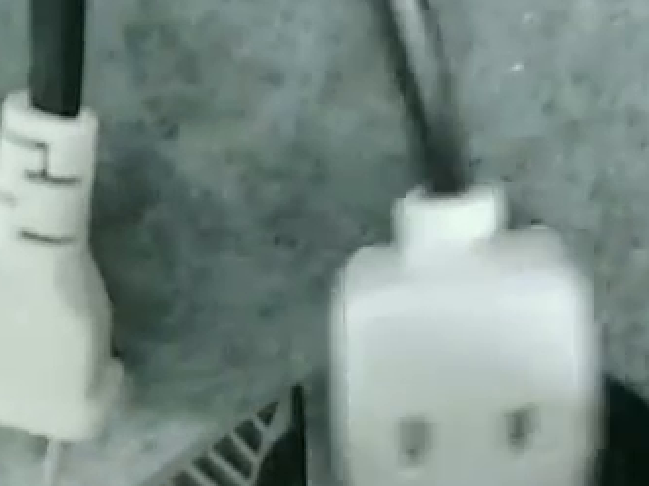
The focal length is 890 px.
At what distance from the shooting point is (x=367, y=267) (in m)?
0.111

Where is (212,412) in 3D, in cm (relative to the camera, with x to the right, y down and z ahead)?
(-1.7, 2.7, 14.0)

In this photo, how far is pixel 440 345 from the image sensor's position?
0.108m

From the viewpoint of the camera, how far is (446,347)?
0.354ft

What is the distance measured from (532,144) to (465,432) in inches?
1.50

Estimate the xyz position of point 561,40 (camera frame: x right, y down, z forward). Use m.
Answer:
(0.029, -0.025, 0.107)

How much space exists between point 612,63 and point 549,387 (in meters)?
0.041

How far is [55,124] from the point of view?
0.107 meters

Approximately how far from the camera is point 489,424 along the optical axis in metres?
0.112

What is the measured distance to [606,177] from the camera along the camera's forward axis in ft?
0.377

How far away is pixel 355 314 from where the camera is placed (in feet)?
0.347

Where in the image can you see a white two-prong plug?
(16, 349)

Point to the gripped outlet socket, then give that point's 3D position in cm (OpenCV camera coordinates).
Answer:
(465,459), at (1.8, 2.8, 11.5)

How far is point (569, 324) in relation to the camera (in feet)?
0.351

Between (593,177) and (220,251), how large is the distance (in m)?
0.052
